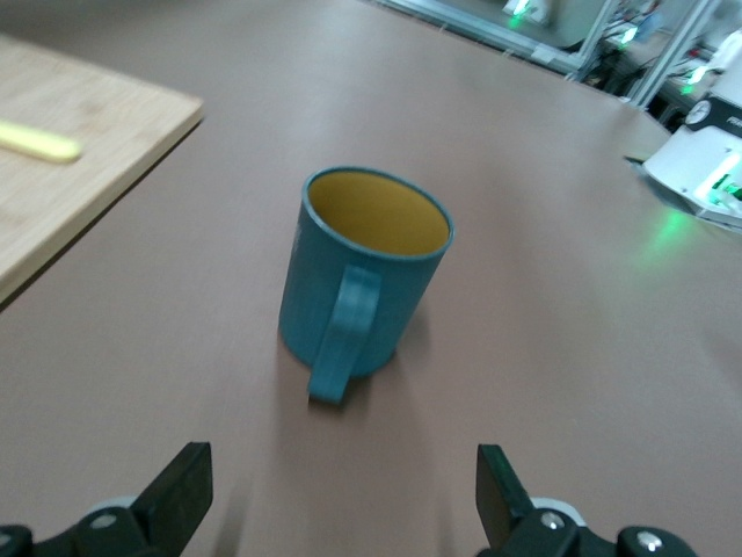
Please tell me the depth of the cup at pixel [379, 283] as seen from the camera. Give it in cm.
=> The cup at pixel [379, 283] sits about 21.0 cm away.
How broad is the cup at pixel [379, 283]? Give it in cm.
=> Just about 7.1 cm.
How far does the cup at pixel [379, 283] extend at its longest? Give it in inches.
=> Roughly 4.6 in.
